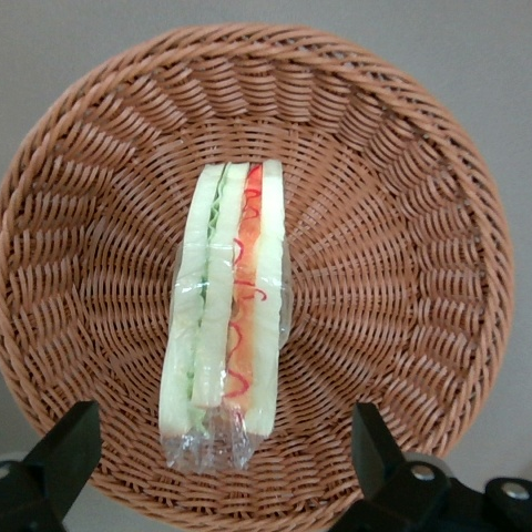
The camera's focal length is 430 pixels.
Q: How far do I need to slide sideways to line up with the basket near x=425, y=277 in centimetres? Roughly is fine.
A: right by 12 cm
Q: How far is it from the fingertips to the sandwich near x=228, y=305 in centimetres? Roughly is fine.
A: 5 cm
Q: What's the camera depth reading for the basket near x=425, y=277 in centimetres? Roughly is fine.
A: 27 cm
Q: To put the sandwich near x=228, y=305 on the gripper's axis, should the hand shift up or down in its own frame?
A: up
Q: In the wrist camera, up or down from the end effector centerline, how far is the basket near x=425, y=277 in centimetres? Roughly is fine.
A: up by 3 cm
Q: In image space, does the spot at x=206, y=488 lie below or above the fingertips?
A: below
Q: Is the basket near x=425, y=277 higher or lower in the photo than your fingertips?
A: higher
